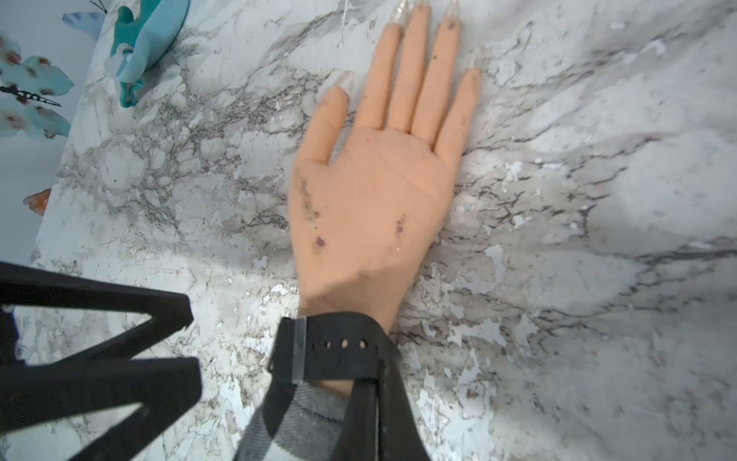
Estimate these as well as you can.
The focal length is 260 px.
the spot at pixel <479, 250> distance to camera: 13.7 centimeters
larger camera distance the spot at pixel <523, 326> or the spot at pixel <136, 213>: the spot at pixel <136, 213>
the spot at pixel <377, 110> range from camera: 14.8 centimeters
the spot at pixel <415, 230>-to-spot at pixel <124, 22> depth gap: 22.5 centimeters
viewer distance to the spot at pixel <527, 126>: 13.8 centimeters
